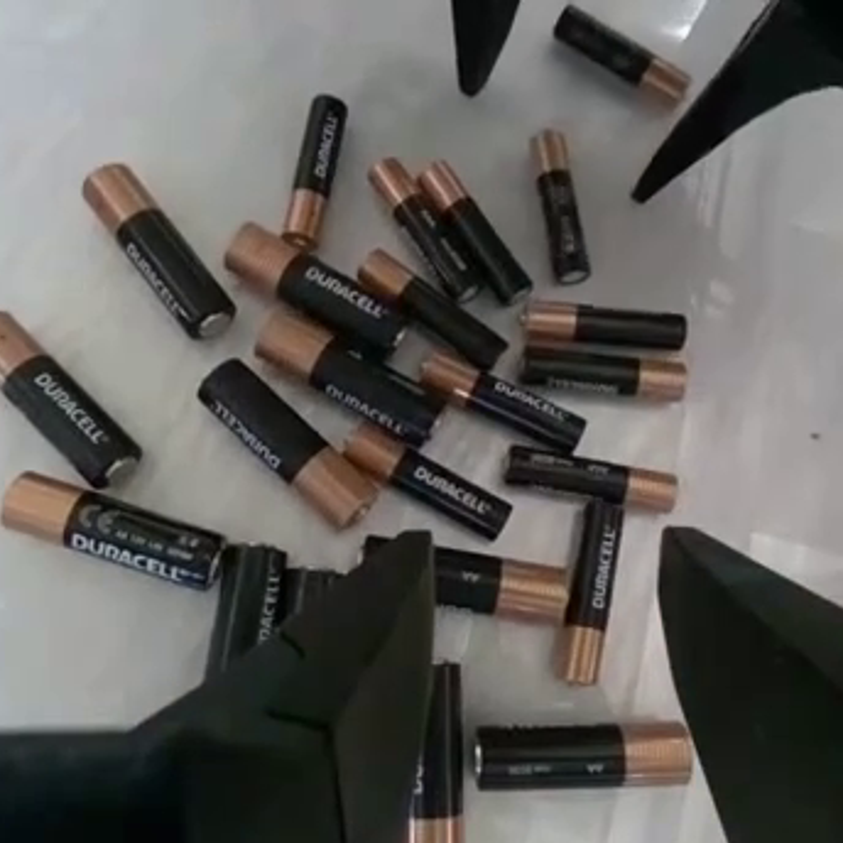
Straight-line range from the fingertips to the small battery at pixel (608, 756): 3 in.
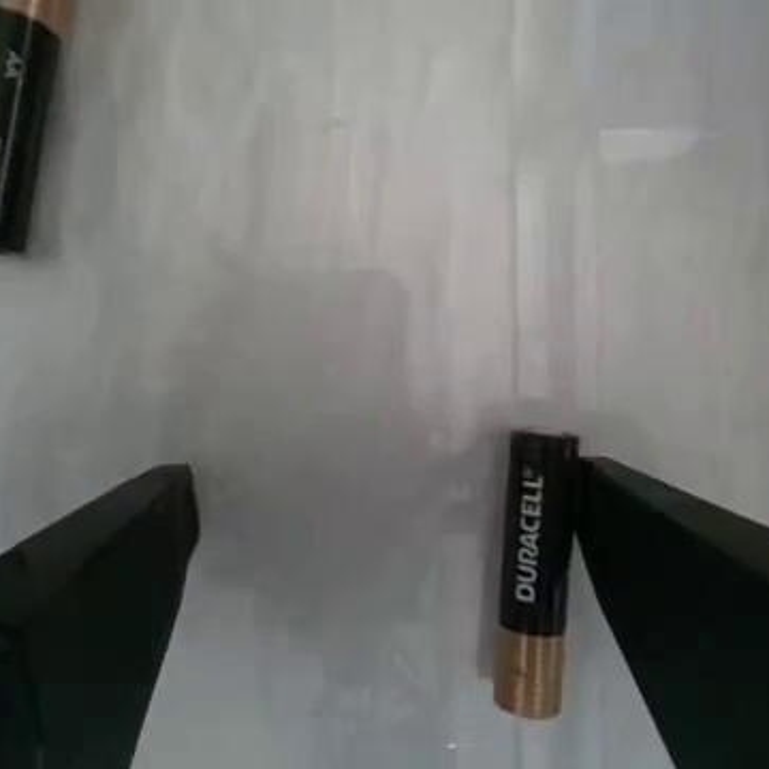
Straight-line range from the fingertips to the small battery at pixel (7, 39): 3 in.
